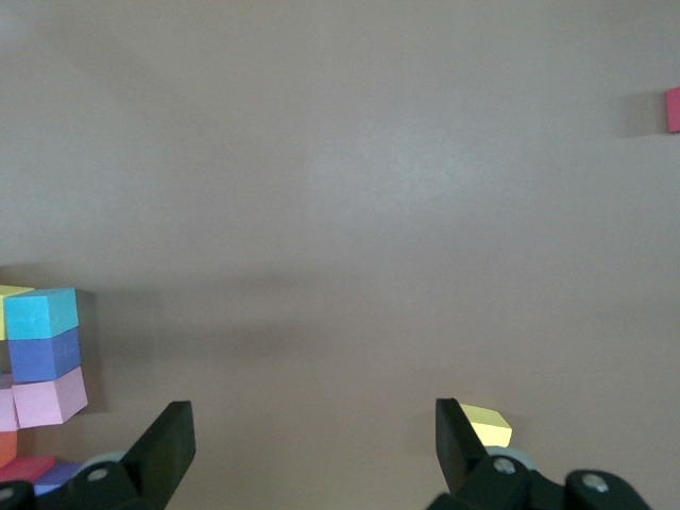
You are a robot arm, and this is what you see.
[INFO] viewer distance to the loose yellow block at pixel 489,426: 58 cm
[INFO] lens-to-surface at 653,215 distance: 60 cm
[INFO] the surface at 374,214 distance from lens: 60 cm
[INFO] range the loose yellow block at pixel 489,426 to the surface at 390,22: 59 cm
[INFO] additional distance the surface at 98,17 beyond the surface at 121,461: 46 cm
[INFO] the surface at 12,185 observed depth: 59 cm
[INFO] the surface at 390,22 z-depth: 57 cm
